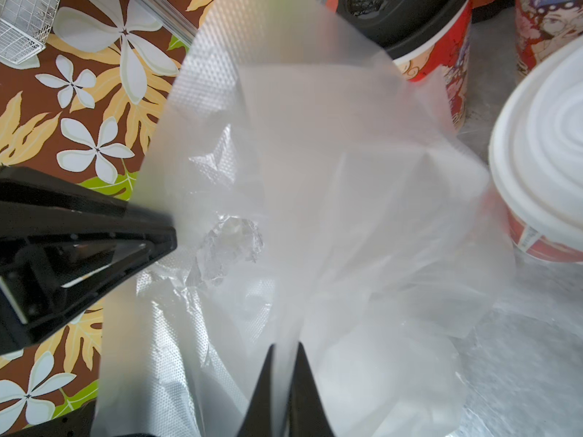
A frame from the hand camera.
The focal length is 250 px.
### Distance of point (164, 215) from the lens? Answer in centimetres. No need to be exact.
15 centimetres.

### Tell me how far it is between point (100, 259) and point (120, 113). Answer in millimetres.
580 millimetres.

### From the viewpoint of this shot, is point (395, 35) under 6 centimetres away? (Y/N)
N.

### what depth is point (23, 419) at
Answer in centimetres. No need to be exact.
48 centimetres.

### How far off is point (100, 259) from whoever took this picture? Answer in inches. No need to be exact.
6 inches.

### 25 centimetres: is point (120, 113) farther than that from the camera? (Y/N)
Y.

